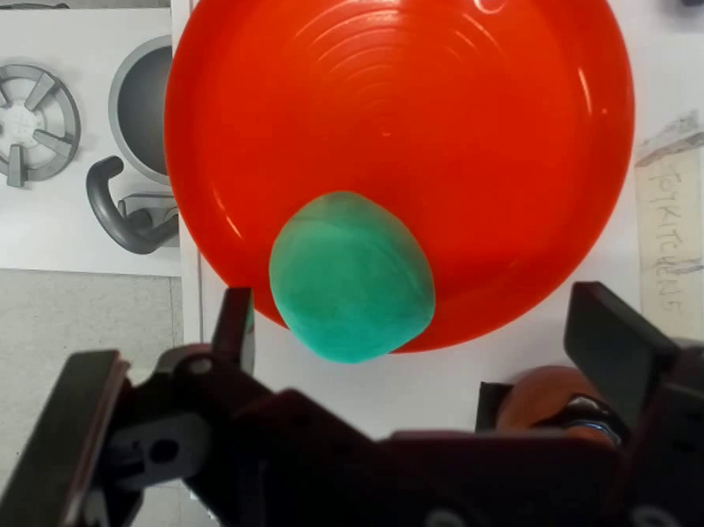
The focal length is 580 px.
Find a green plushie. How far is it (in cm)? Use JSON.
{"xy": [353, 292], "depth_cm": 19.6}
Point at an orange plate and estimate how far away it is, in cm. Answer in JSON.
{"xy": [413, 83], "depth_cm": 23.8}
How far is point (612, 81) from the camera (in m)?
0.21
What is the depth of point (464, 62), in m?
0.23
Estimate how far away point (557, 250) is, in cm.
23.1
